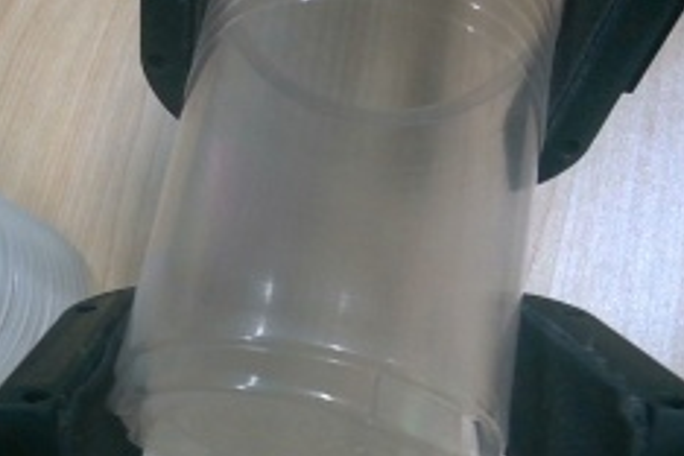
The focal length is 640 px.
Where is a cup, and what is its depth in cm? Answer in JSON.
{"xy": [317, 361], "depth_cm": 6.6}
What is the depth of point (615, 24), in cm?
9.0
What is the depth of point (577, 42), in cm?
9.6
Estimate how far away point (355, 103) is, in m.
0.074
